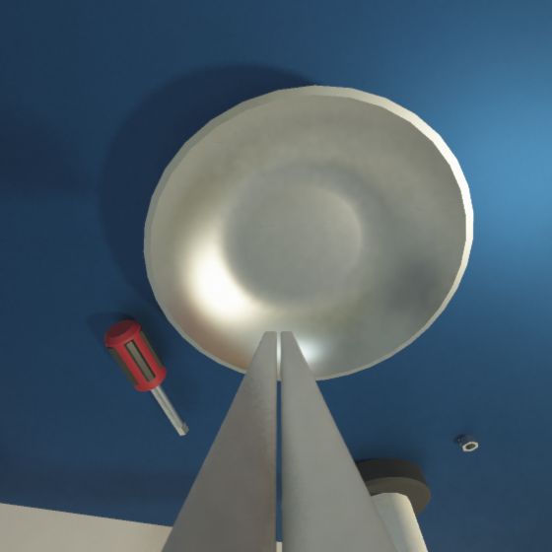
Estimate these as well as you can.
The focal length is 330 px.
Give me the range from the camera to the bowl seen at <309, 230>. 18.0 cm
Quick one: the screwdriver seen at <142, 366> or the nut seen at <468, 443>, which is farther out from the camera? the nut
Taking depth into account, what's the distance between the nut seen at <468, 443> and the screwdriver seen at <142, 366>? 28.1 cm
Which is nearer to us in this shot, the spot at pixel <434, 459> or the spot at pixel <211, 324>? the spot at pixel <211, 324>
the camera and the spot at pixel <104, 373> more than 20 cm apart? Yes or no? yes
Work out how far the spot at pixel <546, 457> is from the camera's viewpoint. 31.4 cm
